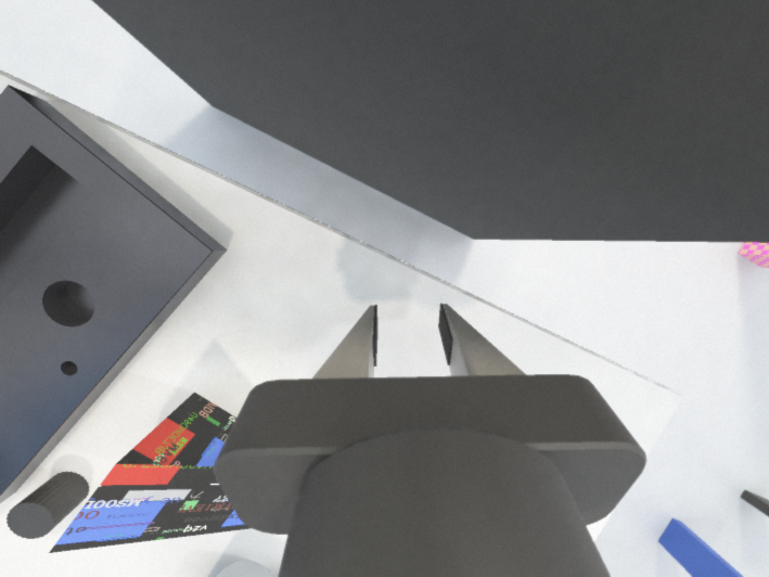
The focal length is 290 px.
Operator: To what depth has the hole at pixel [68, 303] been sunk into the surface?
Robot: ~12mm
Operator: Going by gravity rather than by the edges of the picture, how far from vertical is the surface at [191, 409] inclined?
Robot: ~0 degrees
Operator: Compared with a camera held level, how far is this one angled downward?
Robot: ~79 degrees
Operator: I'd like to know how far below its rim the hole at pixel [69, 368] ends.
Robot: ~6mm
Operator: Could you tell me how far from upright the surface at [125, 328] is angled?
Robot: ~90 degrees
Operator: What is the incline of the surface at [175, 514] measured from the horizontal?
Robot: ~31 degrees
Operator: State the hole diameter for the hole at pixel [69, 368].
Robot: ~9mm
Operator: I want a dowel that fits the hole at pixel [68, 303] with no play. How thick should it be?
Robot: ~26mm
